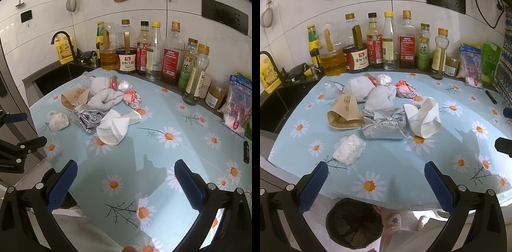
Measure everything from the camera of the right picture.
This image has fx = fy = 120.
What distance separates the brown paper bag at (344, 113) from the camera?
a) 796 mm
b) 1480 mm
c) 230 mm
d) 428 mm
c
Relative to the camera, is the spot at (392, 142) nearer than the spot at (367, 76)?
a) No
b) Yes
b
Along the viewing direction, how far away is the red wrapper at (405, 89)?
a) 1436 mm
b) 296 mm
c) 848 mm
d) 501 mm
b
Distance of the black-lined bin at (354, 223) from the lens?
a) 254 mm
b) 436 mm
b
Tell me the distance from the viewpoint to the spot at (397, 158).
a) 212 mm
b) 100 mm
a
Check which of the spot at (332, 195) and the spot at (311, 194) is farther from the camera.
a) the spot at (311, 194)
b) the spot at (332, 195)
b
What's the distance from my viewpoint to the spot at (324, 200)?
a) 820 mm
b) 1346 mm
a
